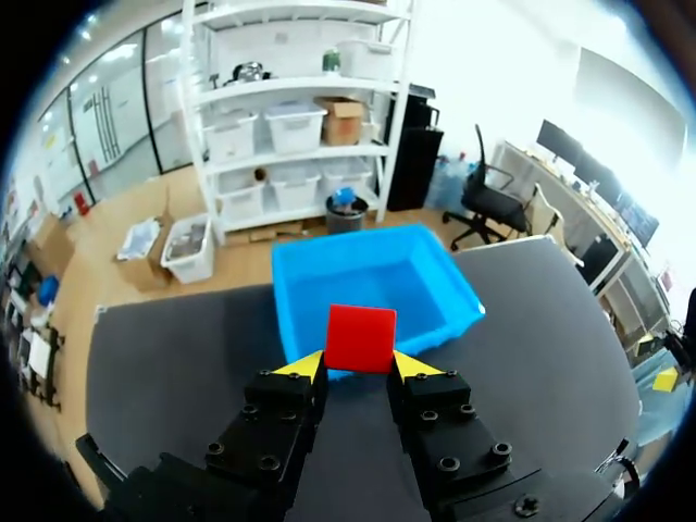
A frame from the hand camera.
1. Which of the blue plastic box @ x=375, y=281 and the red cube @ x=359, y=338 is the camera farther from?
The blue plastic box
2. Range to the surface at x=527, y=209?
53.3 in
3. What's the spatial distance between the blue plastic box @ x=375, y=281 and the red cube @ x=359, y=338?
9.1 in
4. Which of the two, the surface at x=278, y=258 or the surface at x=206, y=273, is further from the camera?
The surface at x=206, y=273
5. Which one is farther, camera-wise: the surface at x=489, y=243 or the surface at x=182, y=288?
The surface at x=489, y=243
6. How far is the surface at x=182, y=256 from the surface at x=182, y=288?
7.8 in
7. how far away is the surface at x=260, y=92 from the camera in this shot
42.2 in
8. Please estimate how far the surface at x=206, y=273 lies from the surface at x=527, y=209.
88.3 in
